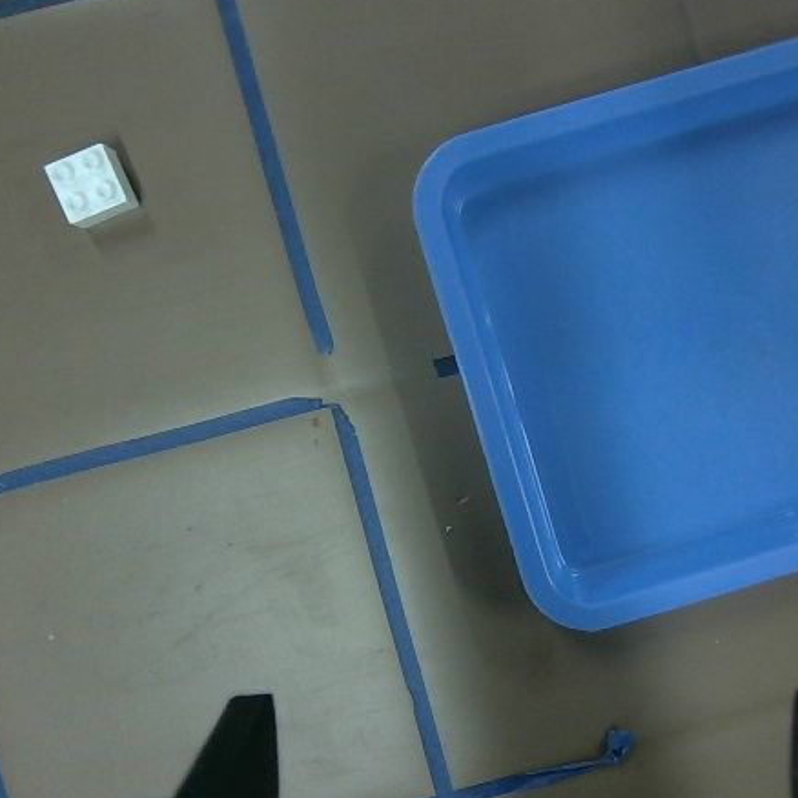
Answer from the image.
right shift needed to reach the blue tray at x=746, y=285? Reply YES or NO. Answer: YES
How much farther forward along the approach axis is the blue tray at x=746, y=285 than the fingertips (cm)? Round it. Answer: About 30 centimetres, forward only.
